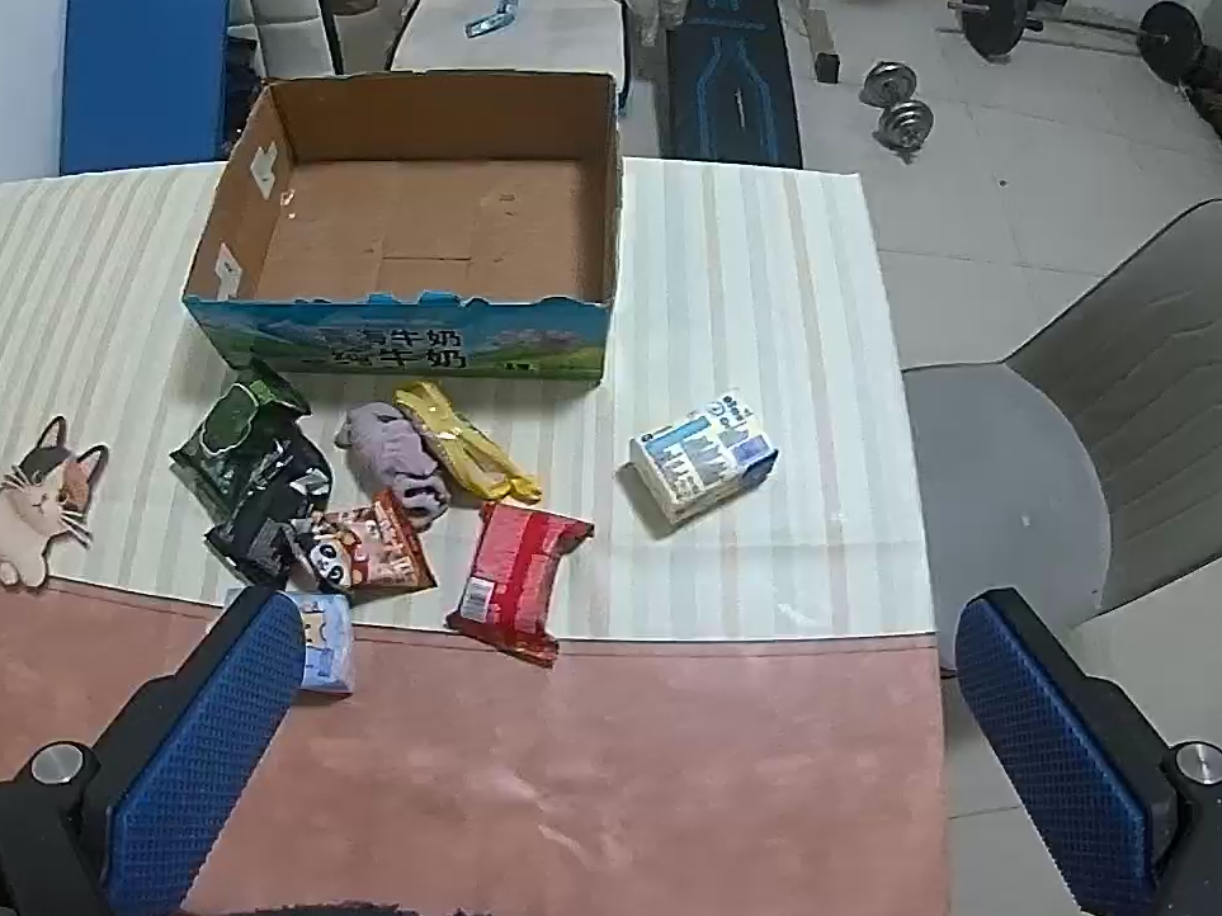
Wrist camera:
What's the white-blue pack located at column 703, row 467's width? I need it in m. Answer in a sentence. The white-blue pack located at column 703, row 467 has a width of 0.074 m.
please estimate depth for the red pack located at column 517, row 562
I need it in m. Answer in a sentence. The red pack located at column 517, row 562 sits 0.590 m from the camera.
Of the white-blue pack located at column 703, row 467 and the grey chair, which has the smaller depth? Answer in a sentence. Checking the white-blue pack located at column 703, row 467 against the grey chair, the one with less depth is the white-blue pack.
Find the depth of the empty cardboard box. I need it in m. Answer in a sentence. The estimated depth of the empty cardboard box from the camera is 0.752 m.
